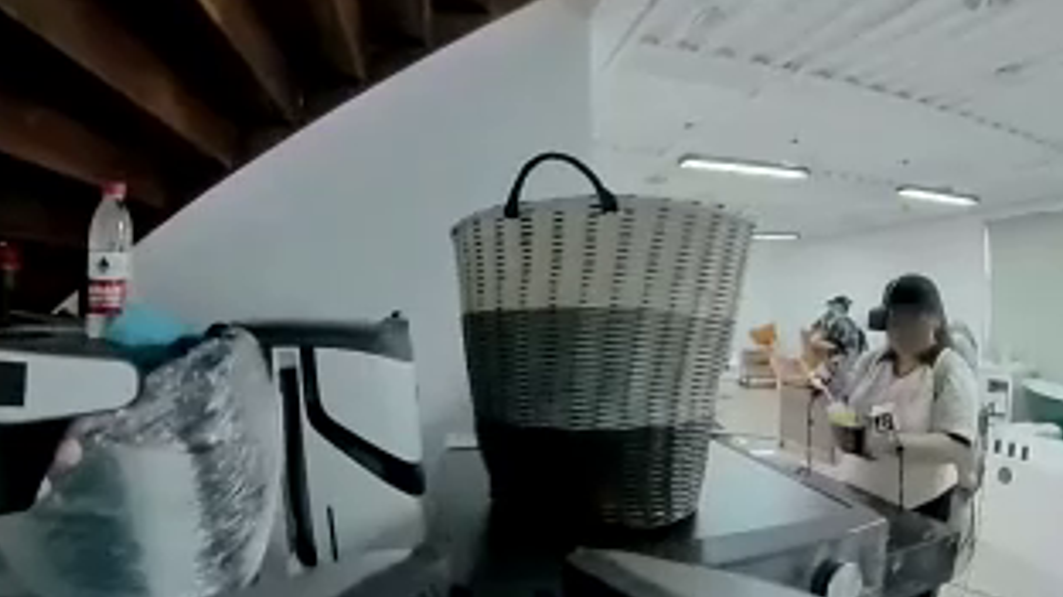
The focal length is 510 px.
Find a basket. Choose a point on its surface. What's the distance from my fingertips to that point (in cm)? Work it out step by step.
Where the fingertips would meet: pixel (479, 551), depth ~ 10.7 cm
Basket: pixel (594, 301), depth ~ 61.2 cm
Ahead = object depth - fingertip depth = 61.2 - 10.7 = 50.5 cm
Right of the fingertips ~ 10.7 cm
Down from the fingertips ~ -6.2 cm
Total distance = sqrt(ahead**2 + right**2 + down**2) = sqrt(50.5**2 + 10.7**2 + (-6.2)**2) = 52.0 cm
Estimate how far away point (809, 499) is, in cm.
69.0
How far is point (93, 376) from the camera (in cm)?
19.3
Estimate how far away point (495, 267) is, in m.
0.678
